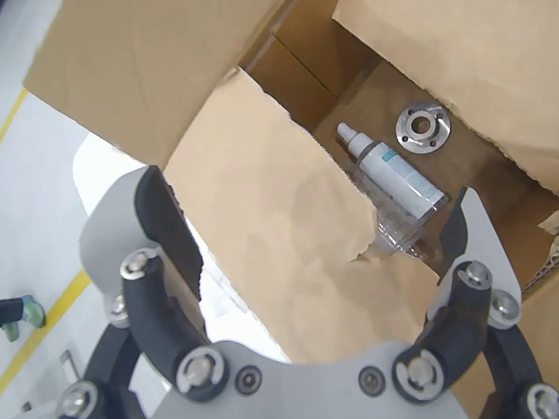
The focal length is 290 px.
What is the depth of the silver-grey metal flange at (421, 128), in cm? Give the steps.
Real size: about 5.8 cm
Opposite edges: (395, 125), (450, 132)
Size in pixels = sqrt((450 - 395)^2 + (132 - 125)^2) = 55 px
Depth = focal length * real size / size in pixels = 290 * 5.8 / 55 = 30.6 cm
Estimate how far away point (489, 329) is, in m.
0.079
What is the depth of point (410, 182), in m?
0.288
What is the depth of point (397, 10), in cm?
21.3
